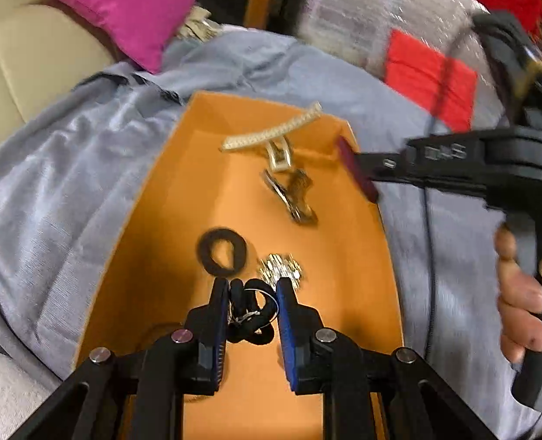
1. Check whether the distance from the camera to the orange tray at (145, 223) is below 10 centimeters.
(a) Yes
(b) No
b
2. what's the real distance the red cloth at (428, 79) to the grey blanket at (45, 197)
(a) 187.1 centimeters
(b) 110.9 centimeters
b
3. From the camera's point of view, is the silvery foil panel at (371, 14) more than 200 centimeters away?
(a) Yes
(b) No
b
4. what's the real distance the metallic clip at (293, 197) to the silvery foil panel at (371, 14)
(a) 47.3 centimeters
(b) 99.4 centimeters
b
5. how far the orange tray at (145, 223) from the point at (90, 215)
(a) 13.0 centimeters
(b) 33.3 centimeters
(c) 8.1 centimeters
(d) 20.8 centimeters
c
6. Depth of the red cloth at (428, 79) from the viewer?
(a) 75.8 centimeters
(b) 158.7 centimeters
a
